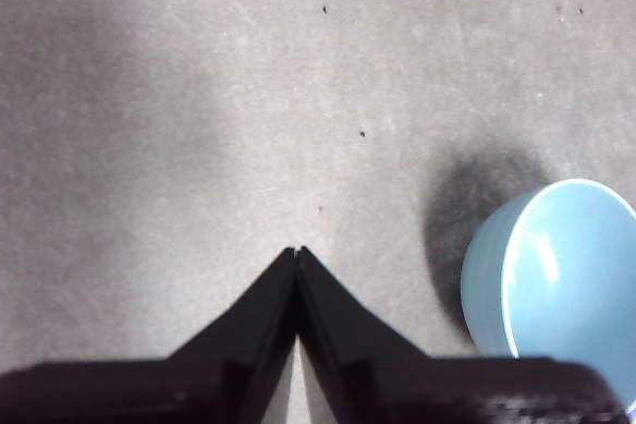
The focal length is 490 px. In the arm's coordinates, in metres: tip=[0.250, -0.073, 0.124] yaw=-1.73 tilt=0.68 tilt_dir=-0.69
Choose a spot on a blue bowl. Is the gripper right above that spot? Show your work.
Blue bowl: at (561, 282)
Going straight down, the gripper lands at: (203, 276)
Offset right in the picture ≈ 0.230 m
Offset up in the picture ≈ -0.006 m
Picture right, in the arm's axes = (cos(yaw), sin(yaw)) = (cos(-1.73), sin(-1.73)) = (-0.159, -0.987)
Picture up, in the arm's axes = (-sin(yaw), cos(yaw)) = (0.987, -0.159)
Move = offset right * picture right + offset up * picture up = 0.230 * (-0.159, -0.987) + (-0.006) * (0.987, -0.159) = (-0.042, -0.226) m
Goal = tip + move = (0.250, -0.073) + (-0.042, -0.226) = (0.208, -0.299) m
Distance to move = sqrt((-0.042)^2 + (-0.226)^2) = 0.230 m
Lined up (within 0.02 m)? 0.230 >= 0.02, so no
